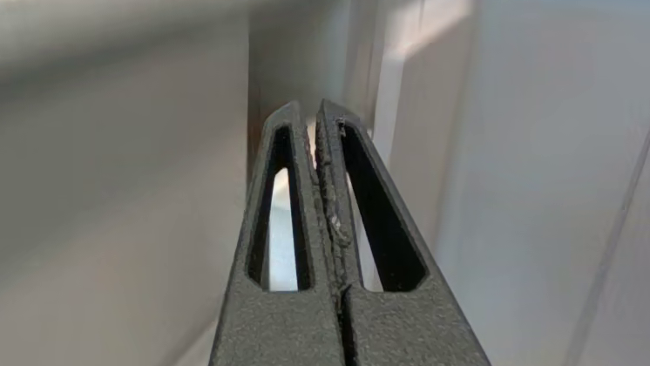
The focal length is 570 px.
hey which is further back, the surface at (490, 68) or the surface at (52, 334)

The surface at (490, 68).

hey which is further back, the surface at (627, 174) or the surface at (527, 349)

The surface at (527, 349).

hey which is further back, the surface at (113, 349) or the surface at (496, 172)

The surface at (496, 172).

